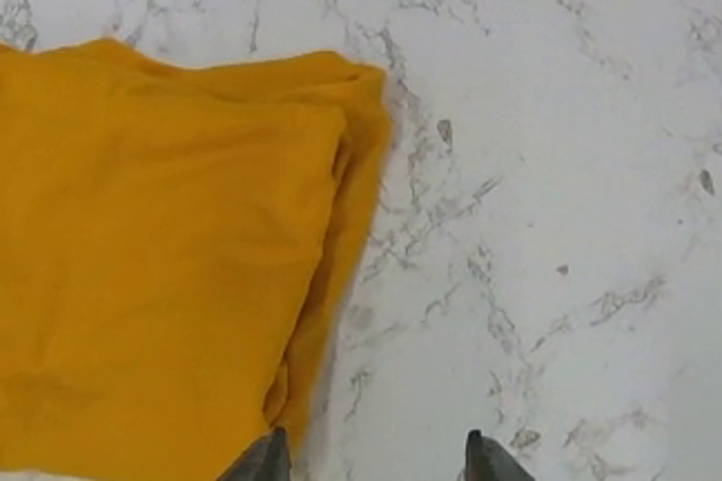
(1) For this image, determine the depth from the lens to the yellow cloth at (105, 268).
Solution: 0.410 metres
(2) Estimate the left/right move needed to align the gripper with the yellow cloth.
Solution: left 0.129 metres
